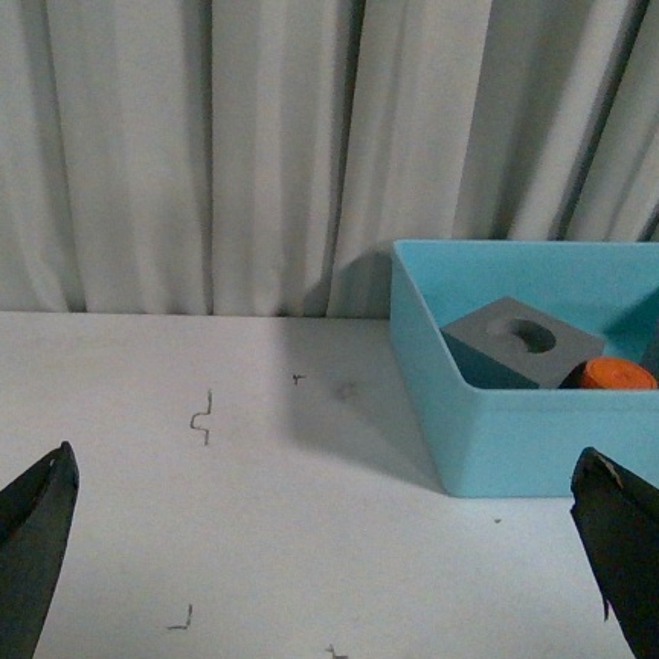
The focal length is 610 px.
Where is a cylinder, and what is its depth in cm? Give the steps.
Pixel: (618, 377)
Edges: (583, 372), (650, 372)
Apparent span = 650 - 583 = 67 px
True span: about 4.8 cm
Distance from the camera = focal length * true span / apparent span = 610 * 4.8 / 67 = 43.7 cm
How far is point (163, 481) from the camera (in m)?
0.450
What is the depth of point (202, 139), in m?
0.541
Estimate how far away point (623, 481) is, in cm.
8.9
